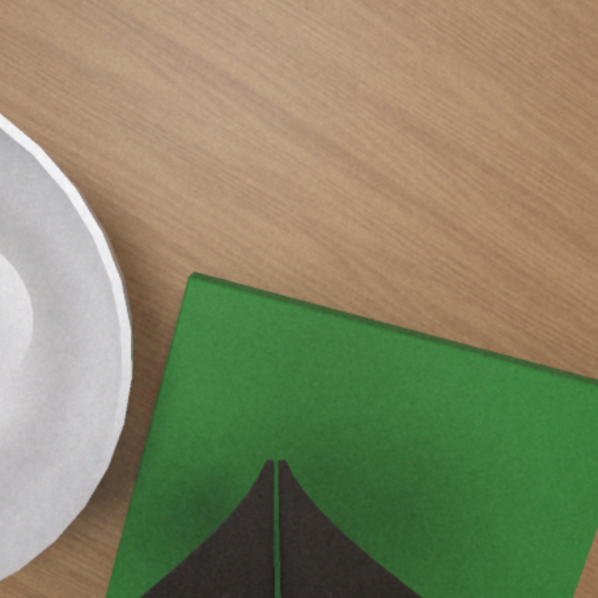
1. what's the forward distance to the bowl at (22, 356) from the fingertips along the approach axis
Use meters. No need to be exact. Reply in plain English.
The bowl lies ahead of the gripper tips, along the gripper axis, by 0.09 m.
2. How far am I from the box at (374, 446), measured at the fingertips in meters? No need to be exact. Reply in plain English.
Straight-line range from the fingertips to the box at (374, 446): 0.09 m.
3. Should the end effector go left or right so it's aligned with the bowl? Reply in plain English.
To reach the bowl, the hand has to go left.
4. Before approaching point (415, 588), how far must I move horizontally and vertically to be lined up in meters? No need to be exact. Reply in plain English.
To point right at point (415, 588), I need to shift 0.06 m right and 0.09 m down.
5. fingers to point (473, 58) how far
Use meters. No need to be exact. Reply in plain English.
The separation between the fingertips and point (473, 58) measures 0.18 m.
6. How far past the fingertips, in the pointing direction, is point (415, 588) in meters? No need to be exact. Reply in plain English.
Moving straight along its axis, the tool tip reaches the level of point (415, 588) after 0.07 m.
